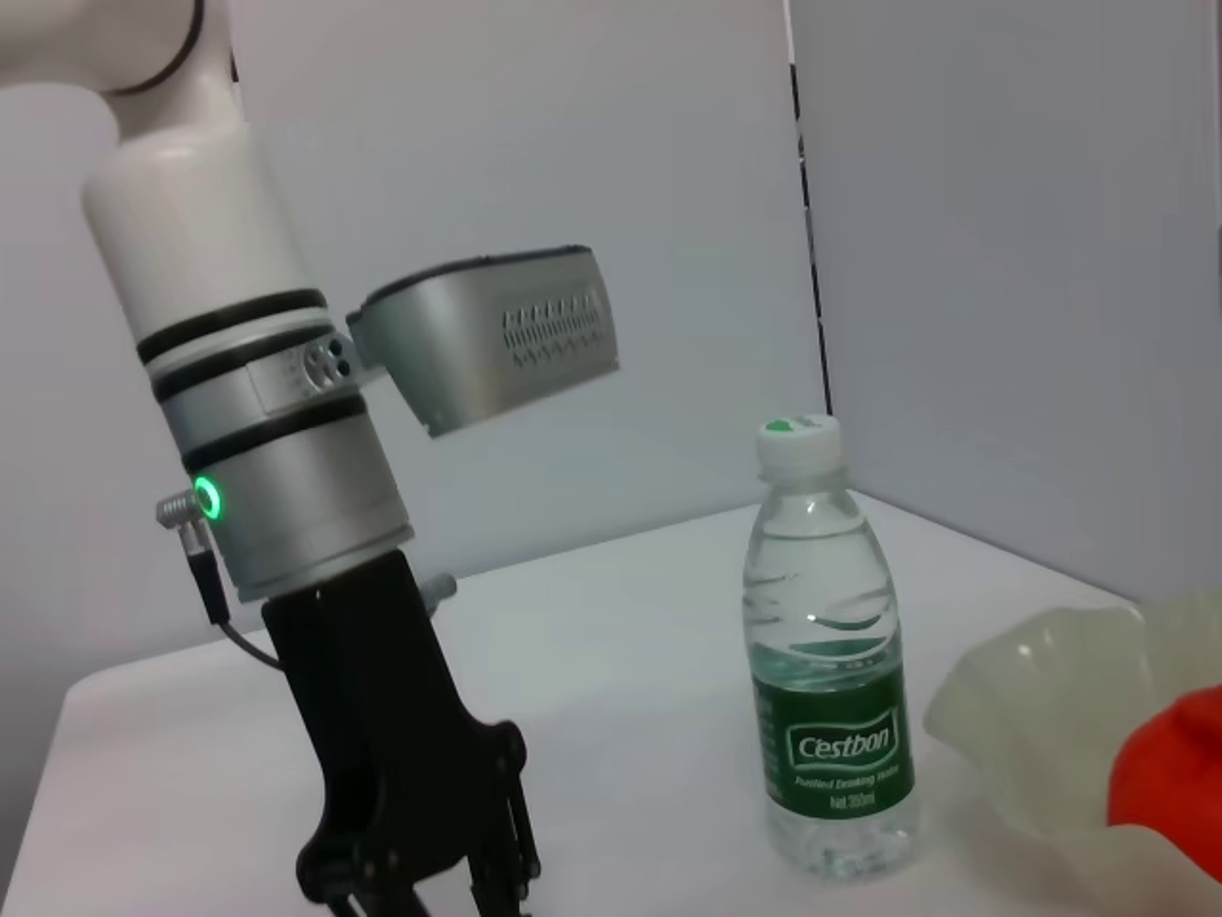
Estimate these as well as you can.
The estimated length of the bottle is 0.180 m.
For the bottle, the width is 0.058 m.
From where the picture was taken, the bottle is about 0.433 m away.
